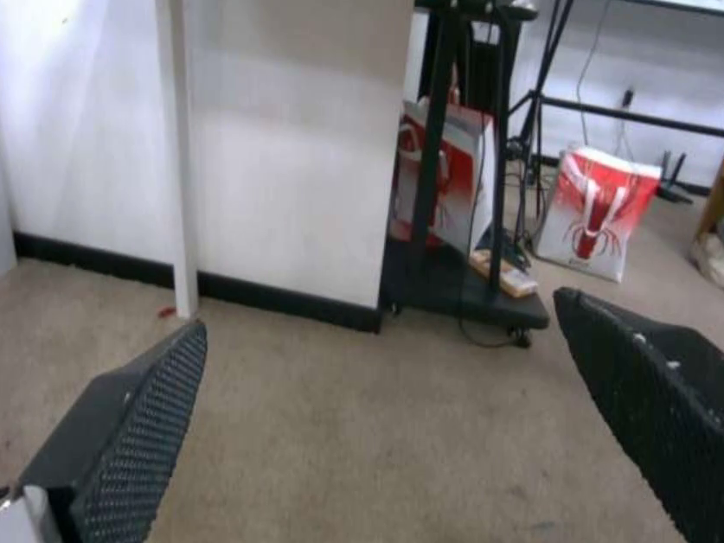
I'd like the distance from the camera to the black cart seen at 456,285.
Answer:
108.7 cm.
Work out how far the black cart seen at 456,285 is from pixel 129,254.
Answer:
80.9 cm.
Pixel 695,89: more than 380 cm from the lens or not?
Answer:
No.
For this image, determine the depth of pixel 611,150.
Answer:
282.4 cm.
